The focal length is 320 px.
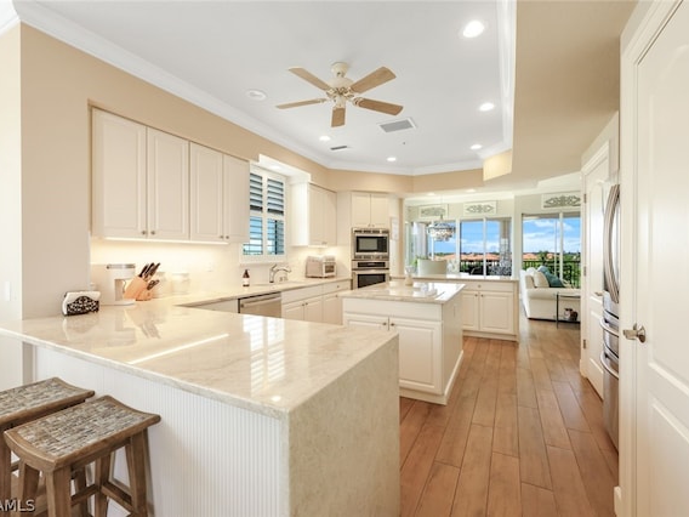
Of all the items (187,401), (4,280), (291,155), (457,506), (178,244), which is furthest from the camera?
(291,155)

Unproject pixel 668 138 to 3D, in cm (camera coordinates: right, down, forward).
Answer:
(117, -43, 119)

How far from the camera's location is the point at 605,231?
2.10 m

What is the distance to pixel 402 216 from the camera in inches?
259

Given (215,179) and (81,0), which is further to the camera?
(215,179)

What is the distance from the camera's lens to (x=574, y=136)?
3.02 metres

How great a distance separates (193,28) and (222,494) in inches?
106

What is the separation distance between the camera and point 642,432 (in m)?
1.41

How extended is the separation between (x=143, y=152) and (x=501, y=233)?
808 cm

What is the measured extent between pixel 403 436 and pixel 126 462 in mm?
1769

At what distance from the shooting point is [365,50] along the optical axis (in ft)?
8.01

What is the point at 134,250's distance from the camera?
287 cm

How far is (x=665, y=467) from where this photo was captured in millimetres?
1218

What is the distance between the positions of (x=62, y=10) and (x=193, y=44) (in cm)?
76

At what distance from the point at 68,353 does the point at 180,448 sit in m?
0.61

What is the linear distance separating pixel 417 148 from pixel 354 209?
1469 millimetres

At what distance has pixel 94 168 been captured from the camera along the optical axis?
91.6 inches

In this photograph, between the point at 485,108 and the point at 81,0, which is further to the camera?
the point at 485,108

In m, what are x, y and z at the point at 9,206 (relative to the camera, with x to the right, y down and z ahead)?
(-2.10, -0.32, 1.97)

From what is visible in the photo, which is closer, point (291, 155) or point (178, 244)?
point (178, 244)

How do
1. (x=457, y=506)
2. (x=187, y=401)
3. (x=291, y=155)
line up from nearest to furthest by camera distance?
(x=187, y=401)
(x=457, y=506)
(x=291, y=155)

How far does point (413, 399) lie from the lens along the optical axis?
2.96 metres

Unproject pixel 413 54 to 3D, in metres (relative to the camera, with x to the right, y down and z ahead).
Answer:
(0.53, -1.59, 2.51)
